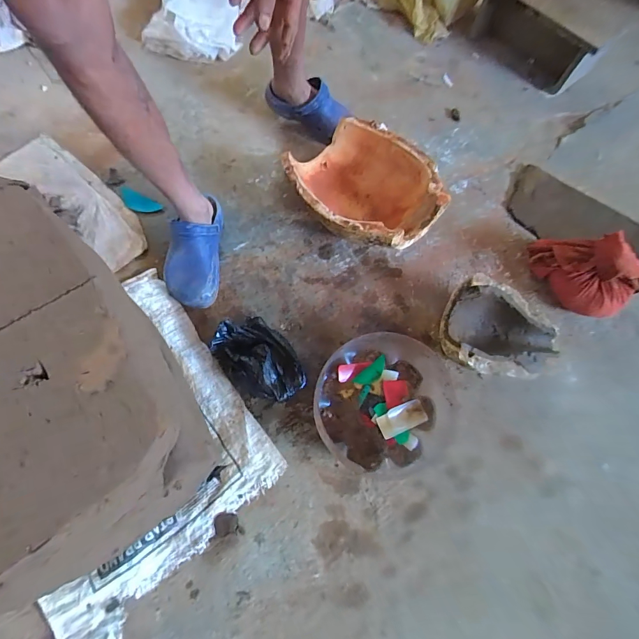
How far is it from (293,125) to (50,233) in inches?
28.05

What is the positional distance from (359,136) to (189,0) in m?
0.726

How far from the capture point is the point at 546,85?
1.119 m

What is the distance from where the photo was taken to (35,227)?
41.6 cm

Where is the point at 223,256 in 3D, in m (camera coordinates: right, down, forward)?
(-0.221, -0.146, 0.820)

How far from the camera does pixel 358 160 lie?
0.865 meters

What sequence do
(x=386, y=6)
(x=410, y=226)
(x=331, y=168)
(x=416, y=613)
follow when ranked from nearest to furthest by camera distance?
(x=416, y=613), (x=410, y=226), (x=331, y=168), (x=386, y=6)

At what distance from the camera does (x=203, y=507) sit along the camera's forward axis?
0.631 metres

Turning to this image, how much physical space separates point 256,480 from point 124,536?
9.65 inches

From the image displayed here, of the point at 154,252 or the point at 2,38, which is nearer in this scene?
the point at 154,252

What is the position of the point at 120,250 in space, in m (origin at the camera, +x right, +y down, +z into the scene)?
(-0.447, -0.156, 0.802)

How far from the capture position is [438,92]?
1052mm

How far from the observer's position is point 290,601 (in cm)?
59.0

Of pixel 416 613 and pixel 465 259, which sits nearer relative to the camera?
pixel 416 613

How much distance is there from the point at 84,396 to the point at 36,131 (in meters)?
0.945

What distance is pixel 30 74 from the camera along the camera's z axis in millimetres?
968

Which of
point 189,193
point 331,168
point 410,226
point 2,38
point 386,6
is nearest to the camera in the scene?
point 189,193

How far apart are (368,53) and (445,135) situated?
416mm

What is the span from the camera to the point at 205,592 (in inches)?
23.25

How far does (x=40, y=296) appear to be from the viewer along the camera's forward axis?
1.232 ft

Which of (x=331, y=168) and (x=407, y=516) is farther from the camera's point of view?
(x=331, y=168)

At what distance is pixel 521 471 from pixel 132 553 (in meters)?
0.708

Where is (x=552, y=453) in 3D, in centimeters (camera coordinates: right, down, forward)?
(44.1, 25.4, 67.4)
